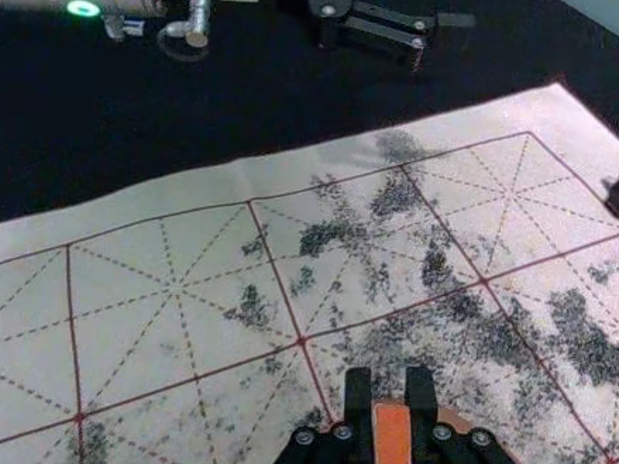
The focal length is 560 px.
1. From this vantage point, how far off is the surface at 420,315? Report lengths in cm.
~26.9 cm.
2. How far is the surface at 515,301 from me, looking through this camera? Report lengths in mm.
~271 mm.
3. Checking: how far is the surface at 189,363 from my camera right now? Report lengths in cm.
~26.0 cm.
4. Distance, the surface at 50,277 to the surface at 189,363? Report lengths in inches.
~3.7 in.
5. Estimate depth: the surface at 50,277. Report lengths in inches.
~11.7 in.
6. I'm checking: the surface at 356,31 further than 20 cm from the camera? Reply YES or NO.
YES.
